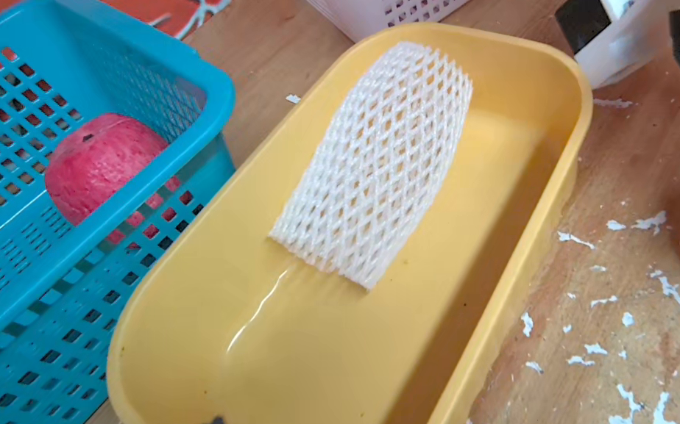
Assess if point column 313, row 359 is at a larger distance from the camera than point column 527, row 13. No.
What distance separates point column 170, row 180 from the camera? ~0.266 m.
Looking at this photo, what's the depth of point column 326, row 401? ~0.264 m.
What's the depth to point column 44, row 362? ~0.276 m.
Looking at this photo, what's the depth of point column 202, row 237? ~0.279 m.
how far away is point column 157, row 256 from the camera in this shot ~0.286 m.
